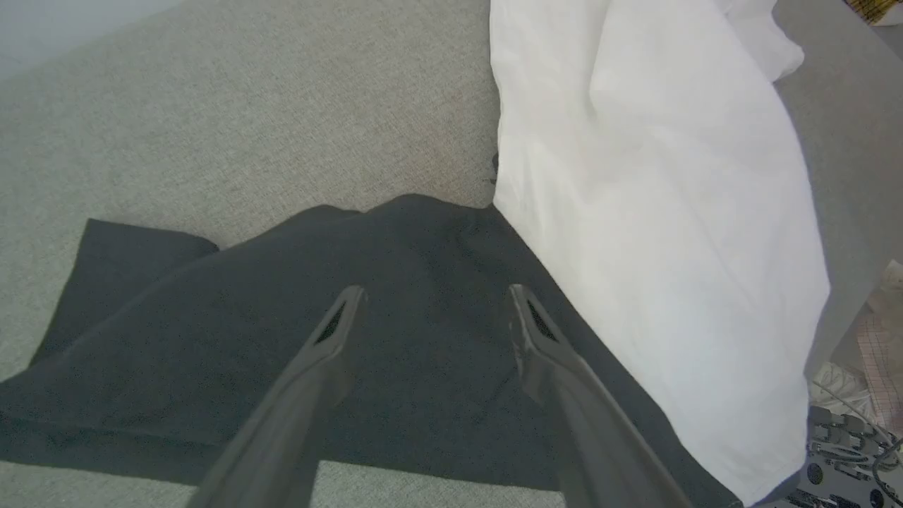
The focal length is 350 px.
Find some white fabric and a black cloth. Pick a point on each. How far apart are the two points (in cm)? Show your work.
White fabric: pixel (725, 274), depth ≈ 16.4 cm
Black cloth: pixel (186, 318), depth ≈ 16.7 cm
Gap in the image plane ≈ 26.4 cm
Depth gap = 16.7 - 16.4 = 0.3 cm
Distance = sqrt(gap in the image plane^2 + depth gap^2) = sqrt(26.4^2 + 0.3^2) = 26.4 cm
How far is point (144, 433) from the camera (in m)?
0.15
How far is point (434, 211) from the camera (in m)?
0.20
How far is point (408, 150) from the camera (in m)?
0.22
